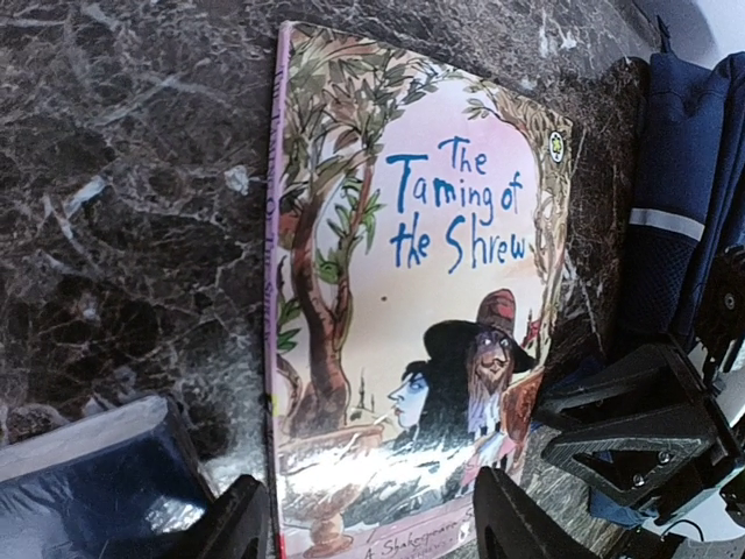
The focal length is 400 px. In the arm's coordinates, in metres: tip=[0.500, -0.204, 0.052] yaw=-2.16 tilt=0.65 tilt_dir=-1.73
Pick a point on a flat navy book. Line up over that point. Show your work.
Flat navy book: at (93, 489)
Spot straight below the gripper: (322, 448)
Error right in the picture ≈ -0.065 m
Error up in the picture ≈ 0.014 m (measured in the arm's xy plane; from this camera angle, the point appears below the landing spot)
Picture right, in the arm's axes = (cos(yaw), sin(yaw)) = (cos(-2.16), sin(-2.16)) = (-0.556, -0.831)
Picture up, in the arm's axes = (-sin(yaw), cos(yaw)) = (0.831, -0.556)
Move = error right × picture right + error up × picture up = -0.065 × (-0.556, -0.831) + 0.014 × (0.831, -0.556) = (0.048, 0.046) m
New position = tip + move = (0.500, -0.204) + (0.048, 0.046) = (0.548, -0.158) m
Length of the move = √(0.048² + 0.046²) = 0.066 m
Lined up already (within 0.02 m)? 0.066 ≥ 0.02, so no
